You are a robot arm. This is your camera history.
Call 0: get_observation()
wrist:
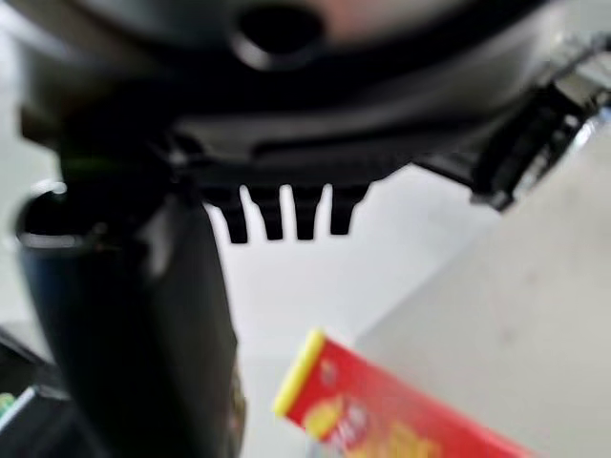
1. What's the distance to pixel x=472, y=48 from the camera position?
0.045 meters
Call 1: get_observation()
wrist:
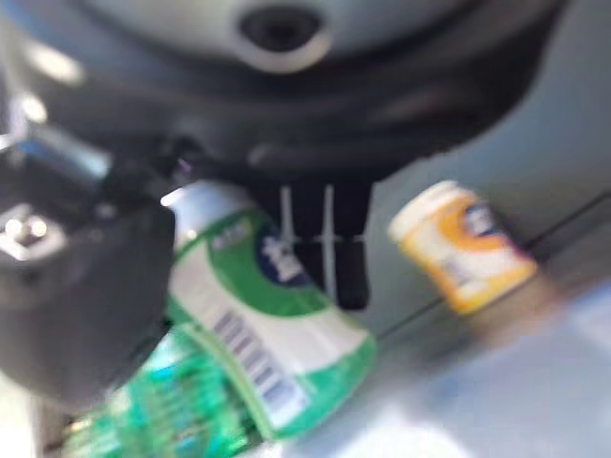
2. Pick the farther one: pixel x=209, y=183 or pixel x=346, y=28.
Pixel x=209, y=183
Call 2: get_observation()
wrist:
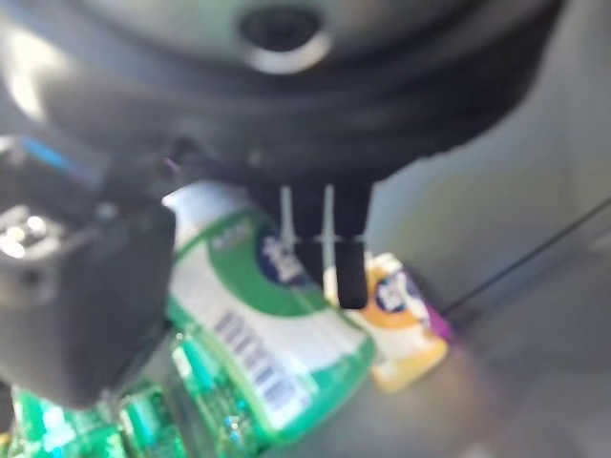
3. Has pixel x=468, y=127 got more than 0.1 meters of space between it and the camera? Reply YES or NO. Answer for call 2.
NO
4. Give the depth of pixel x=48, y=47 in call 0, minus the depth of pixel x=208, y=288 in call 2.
-0.033 meters
